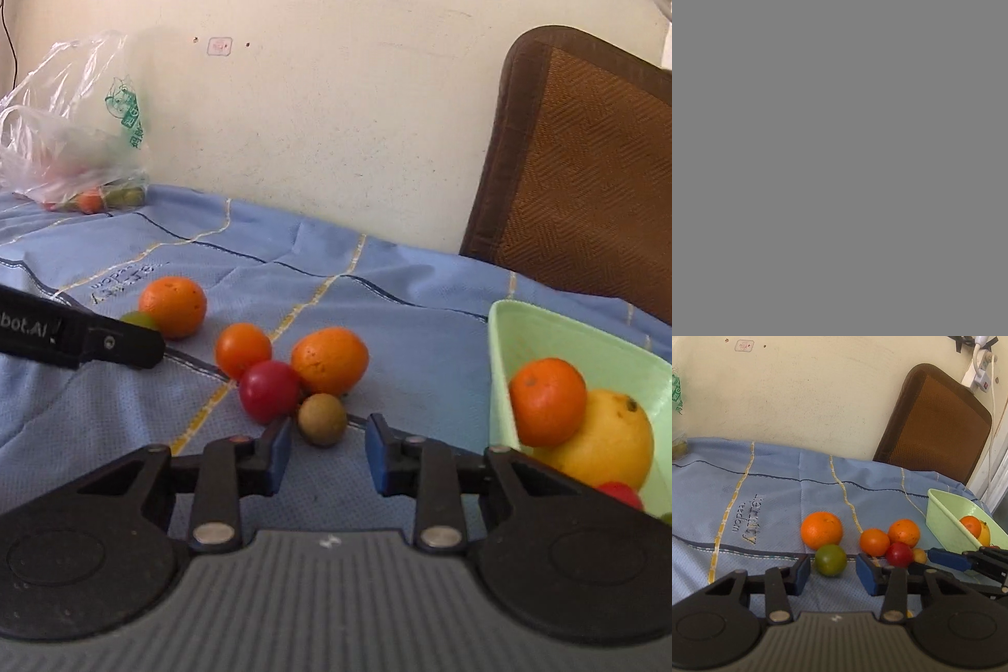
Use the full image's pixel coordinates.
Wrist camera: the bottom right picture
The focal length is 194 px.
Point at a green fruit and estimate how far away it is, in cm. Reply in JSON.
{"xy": [831, 560], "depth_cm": 15.2}
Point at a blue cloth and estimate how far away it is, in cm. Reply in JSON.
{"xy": [702, 517], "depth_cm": 16.4}
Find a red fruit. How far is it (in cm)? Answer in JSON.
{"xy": [899, 554], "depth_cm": 18.5}
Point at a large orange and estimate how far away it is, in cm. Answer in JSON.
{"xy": [821, 530], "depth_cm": 17.0}
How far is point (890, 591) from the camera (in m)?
0.076
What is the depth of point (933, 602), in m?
0.063
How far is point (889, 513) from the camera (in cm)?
28.8
